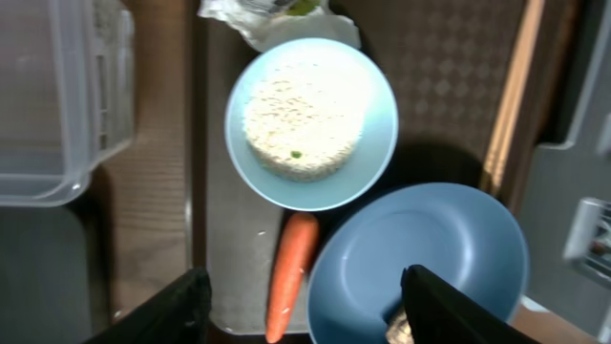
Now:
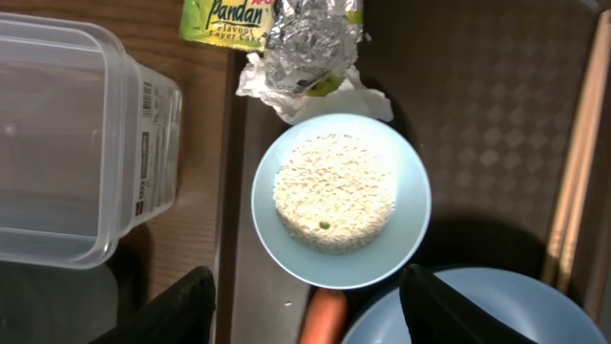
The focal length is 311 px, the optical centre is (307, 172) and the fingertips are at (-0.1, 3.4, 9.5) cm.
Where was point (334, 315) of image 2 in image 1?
[308, 238]
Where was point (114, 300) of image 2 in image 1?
[79, 243]
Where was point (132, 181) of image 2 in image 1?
[93, 110]
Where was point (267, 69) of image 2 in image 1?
out of view
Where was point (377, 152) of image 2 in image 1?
[347, 80]
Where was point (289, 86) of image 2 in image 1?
[264, 6]
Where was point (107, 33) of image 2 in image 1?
out of view
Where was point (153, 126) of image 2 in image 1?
[107, 49]
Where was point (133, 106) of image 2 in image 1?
[85, 22]
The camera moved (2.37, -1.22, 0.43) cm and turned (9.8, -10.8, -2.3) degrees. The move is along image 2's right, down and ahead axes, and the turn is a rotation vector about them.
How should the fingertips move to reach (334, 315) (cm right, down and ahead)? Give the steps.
Match in image 1: (308, 238)
Lens distortion: small
With the camera's turn undone = (308, 238) rotated by (-9.8, 10.8, 2.3) degrees = (365, 299)
Disparity in x = 365 - 334 = 31 px
Pixels from centre = 365 - 307 = 58 px
Depth = (focal length × move right - pixels from centre × move ahead) / disparity = (311 × 2.37 - 58 × 0.43) / 31 = (737.07 - 24.94) / 31 = 712.13 / 31 = 23.0 cm
Right of the camera = (x - centre x) × depth / focal length = (334 - 307) × 23.0 / 311 = 2.0 cm
Down from the camera = (y - centre y) × depth / focal length = (315 - 172) × 23.0 / 311 = 10.6 cm
From the fingertips = (right, down, depth) - fingertips = (2.0, 10.6, 23.0) - (-0.1, 3.4, 9.5) = (2.1, 7.2, 13.5) cm
Would closing now pinch that exact spot? no
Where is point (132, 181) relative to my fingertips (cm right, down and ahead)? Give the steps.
Match in image 1: (93, 110)
Lens distortion: small
With the camera's turn undone = (93, 110) rotated by (-9.8, 10.8, 2.3) degrees = (175, 161)
Disparity in x = 175 - 132 = 43 px
Pixels from centre = 175 - 307 = -132 px
Depth = (focal length × move right - pixels from centre × move ahead) / disparity = (311 × 2.37 - (-132) × 0.43) / 43 = (737.07 - (-56.76)) / 43 = 793.83 / 43 = 18.5 cm
Right of the camera = (x - centre x) × depth / focal length = (132 - 307) × 18.5 / 311 = -10.4 cm
Down from the camera = (y - centre y) × depth / focal length = (181 - 172) × 18.5 / 311 = 0.5 cm
From the fingertips = (right, down, depth) - fingertips = (-10.4, 0.5, 18.5) - (-0.1, 3.4, 9.5) = (-10.3, -2.9, 9.0) cm
Would closing now pinch that exact spot? no
